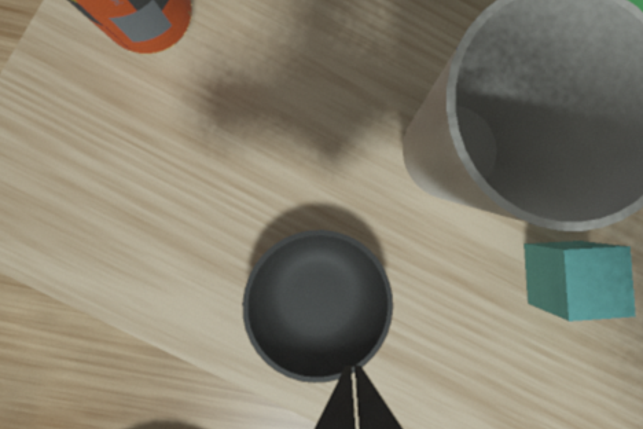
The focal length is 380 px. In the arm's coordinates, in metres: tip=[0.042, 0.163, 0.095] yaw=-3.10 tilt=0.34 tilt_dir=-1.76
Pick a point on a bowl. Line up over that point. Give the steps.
Bowl: at (318, 305)
Where the gripper would land: (331, 300)
Gap right in the image: about -0.008 m
Gap up in the image: about -0.003 m
Image right, in the arm's axes = (cos(yaw), sin(yaw)) = (cos(-3.10), sin(-3.10)) = (-0.999, -0.042)
Image up, in the arm's axes = (-sin(yaw), cos(yaw)) = (0.042, -0.999)
Move = gap right * image right + gap up * image up = -0.008 * (-0.999, -0.042) + (-0.003) * (0.042, -0.999) = (0.008, 0.003) m
Goal = tip + move = (0.042, 0.163) + (0.008, 0.003) = (0.050, 0.166) m
Distance to move = sqrt(0.008^2 + 0.003^2) = 0.009 m
Lined up already (within 0.02 m)? 0.009 < 0.02, so yes
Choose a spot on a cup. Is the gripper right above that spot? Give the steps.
Cup: at (553, 110)
Where the gripper would land: (331, 300)
Gap right in the image: about 0.108 m
Gap up in the image: about 0.102 m
Image right, in the arm's axes = (cos(yaw), sin(yaw)) = (cos(-3.10), sin(-3.10)) = (-0.999, -0.042)
Image up, in the arm's axes = (-sin(yaw), cos(yaw)) = (0.042, -0.999)
Move = gap right * image right + gap up * image up = 0.108 * (-0.999, -0.042) + 0.102 * (0.042, -0.999) = (-0.104, -0.106) m
Goal = tip + move = (0.042, 0.163) + (-0.104, -0.106) = (-0.062, 0.057) m
Distance to move = sqrt((-0.104)^2 + (-0.106)^2) = 0.148 m
Lined up (within 0.02 m)? 0.148 >= 0.02, so no
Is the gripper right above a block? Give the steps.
Block: at (580, 279)
Where the gripper would land: (331, 300)
Gap right in the image: about 0.131 m
Gap up in the image: about 0.015 m
Image right, in the arm's axes = (cos(yaw), sin(yaw)) = (cos(-3.10), sin(-3.10)) = (-0.999, -0.042)
Image up, in the arm's axes = (-sin(yaw), cos(yaw)) = (0.042, -0.999)
Move = gap right * image right + gap up * image up = 0.131 * (-0.999, -0.042) + 0.015 * (0.042, -0.999) = (-0.130, -0.020) m
Goal = tip + move = (0.042, 0.163) + (-0.130, -0.020) = (-0.088, 0.143) m
Distance to move = sqrt((-0.130)^2 + (-0.020)^2) = 0.132 m
Lined up (within 0.02 m)? 0.132 >= 0.02, so no
